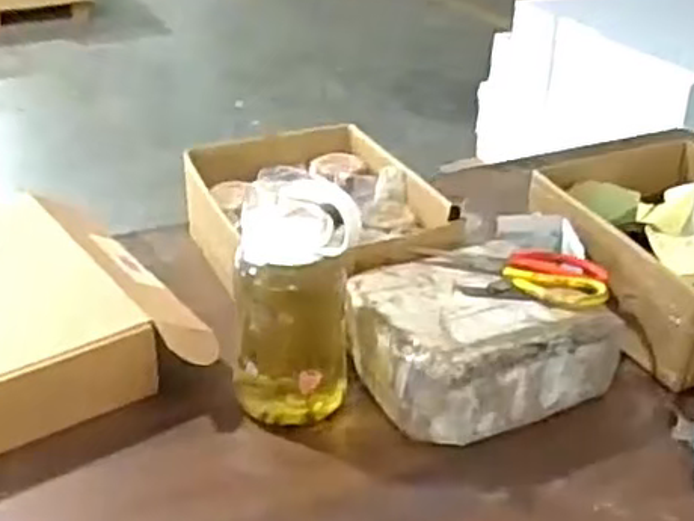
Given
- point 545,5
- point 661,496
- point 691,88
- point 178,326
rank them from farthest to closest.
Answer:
point 545,5
point 691,88
point 178,326
point 661,496

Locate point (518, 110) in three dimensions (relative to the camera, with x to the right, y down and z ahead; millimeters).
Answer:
(499, -435, 2681)

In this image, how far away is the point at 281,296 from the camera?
2.801ft

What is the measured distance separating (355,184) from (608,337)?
0.389 m

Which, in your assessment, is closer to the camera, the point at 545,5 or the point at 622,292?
the point at 622,292

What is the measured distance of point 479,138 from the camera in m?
2.872

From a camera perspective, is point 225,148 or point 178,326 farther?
point 225,148

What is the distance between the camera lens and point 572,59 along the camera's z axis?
96.56 inches

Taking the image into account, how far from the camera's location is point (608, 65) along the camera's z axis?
2.335 m

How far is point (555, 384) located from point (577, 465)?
8.3cm

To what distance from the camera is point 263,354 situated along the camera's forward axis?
86.8 centimetres

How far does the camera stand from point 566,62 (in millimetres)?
2479

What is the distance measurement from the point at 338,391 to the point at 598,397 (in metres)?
0.270

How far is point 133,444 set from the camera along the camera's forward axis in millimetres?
868

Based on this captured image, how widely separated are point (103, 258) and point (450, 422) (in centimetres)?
43.4

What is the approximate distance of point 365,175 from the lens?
1166 millimetres

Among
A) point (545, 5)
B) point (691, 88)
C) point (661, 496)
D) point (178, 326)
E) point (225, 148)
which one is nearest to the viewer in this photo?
point (661, 496)

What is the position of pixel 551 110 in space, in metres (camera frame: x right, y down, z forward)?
(0.566, -0.414, 2.552)

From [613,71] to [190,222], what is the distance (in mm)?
1477

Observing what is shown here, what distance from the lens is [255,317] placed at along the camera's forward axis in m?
0.842

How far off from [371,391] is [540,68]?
1.865m

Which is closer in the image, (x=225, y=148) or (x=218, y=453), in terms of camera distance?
(x=218, y=453)

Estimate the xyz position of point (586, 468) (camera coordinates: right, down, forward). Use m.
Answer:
(0.219, 0.191, 0.846)
